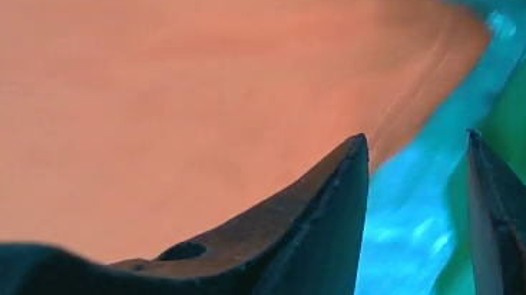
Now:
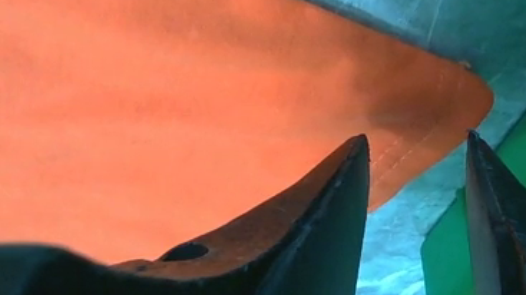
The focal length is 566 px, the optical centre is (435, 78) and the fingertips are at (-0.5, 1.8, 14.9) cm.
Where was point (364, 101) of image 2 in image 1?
[387, 41]
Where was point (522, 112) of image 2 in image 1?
[520, 56]
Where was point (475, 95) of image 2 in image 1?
[477, 37]
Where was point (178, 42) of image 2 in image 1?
out of view
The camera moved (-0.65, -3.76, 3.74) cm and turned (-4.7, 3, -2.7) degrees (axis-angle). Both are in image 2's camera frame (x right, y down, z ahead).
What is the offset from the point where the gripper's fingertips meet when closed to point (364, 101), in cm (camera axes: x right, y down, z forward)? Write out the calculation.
In image 1: (387, 41)
Lens distortion: small
Corrected for the turn = (387, 41) rotated by (4.7, -3, 2.7) degrees = (359, -9)
Shift in y = -9 - 101 = -110 px
Pixels from centre = -9 - 78 = -87 px
Depth = (focal length * move down - pixels from centre * move ahead) / shift = (566 * (-3.76) - (-87) * 3.74) / (-110) = (-2128.16 - (-325.38)) / (-110) = -1802.78 / (-110) = 16.4 cm
Right of the camera = (x - centre x) * depth / focal length = (364 - 435) * 16.4 / 566 = -2.1 cm
Down from the camera = (y - centre y) * depth / focal length = (101 - 78) * 16.4 / 566 = 0.7 cm
From the fingertips = (right, down, depth) - fingertips = (-2.1, 0.7, 16.4) - (-0.5, 1.8, 14.9) = (-1.6, -1.1, 1.5) cm
Is that point where the fingertips would close? no
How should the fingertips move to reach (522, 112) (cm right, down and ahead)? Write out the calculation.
In image 1: (520, 56)
Lens distortion: small
Corrected for the turn = (520, 56) rotated by (4.7, -3, 2.7) degrees = (492, 13)
Shift in y = 13 - 112 = -99 px
Pixels from centre = 13 - 78 = -65 px
Depth = (focal length * move down - pixels from centre * move ahead) / shift = (566 * (-3.76) - (-65) * 3.74) / (-99) = (-2128.16 - (-243.1)) / (-99) = -1885.06 / (-99) = 19.0 cm
Right of the camera = (x - centre x) * depth / focal length = (522 - 435) * 19.0 / 566 = 2.9 cm
Down from the camera = (y - centre y) * depth / focal length = (112 - 78) * 19.0 / 566 = 1.1 cm
From the fingertips = (right, down, depth) - fingertips = (2.9, 1.1, 19.0) - (-0.5, 1.8, 14.9) = (3.4, -0.7, 4.1) cm
Is that point where the fingertips would close? no
